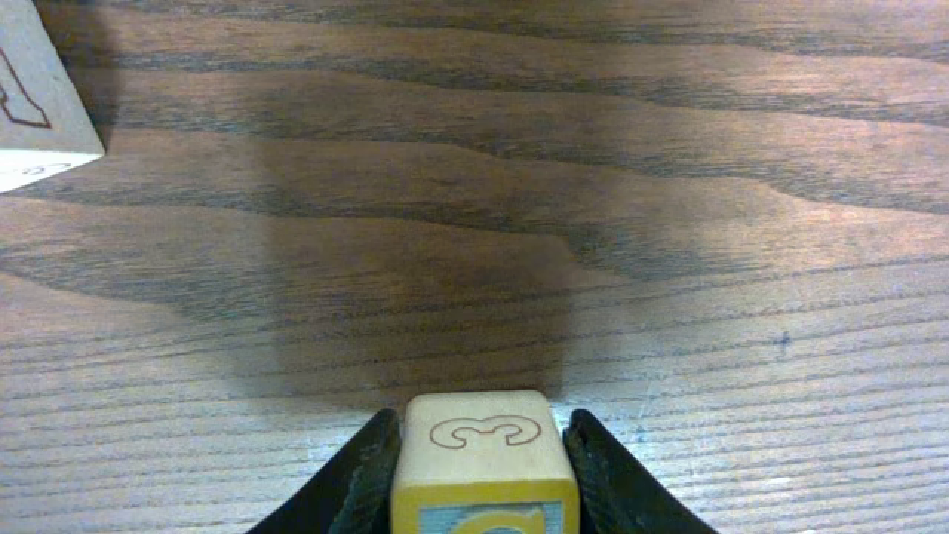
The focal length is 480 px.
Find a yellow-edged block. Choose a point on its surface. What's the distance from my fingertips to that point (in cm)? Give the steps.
Where the fingertips would meet: pixel (473, 438), depth ≈ 9.5 cm
Yellow-edged block: pixel (485, 479), depth ≈ 7.4 cm
Forward = object depth − fingertip depth = 7.4 − 9.5 = -2.1 cm
Right of the fingertips ≈ 0.2 cm
Down from the fingertips ≈ -0.1 cm
Distance = √(forward² + right² + down²) = √((-2.1)² + 0.2² + (-0.1)²) = 2.1 cm
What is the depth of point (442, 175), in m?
0.094
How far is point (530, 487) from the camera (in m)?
0.074
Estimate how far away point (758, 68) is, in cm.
9.4
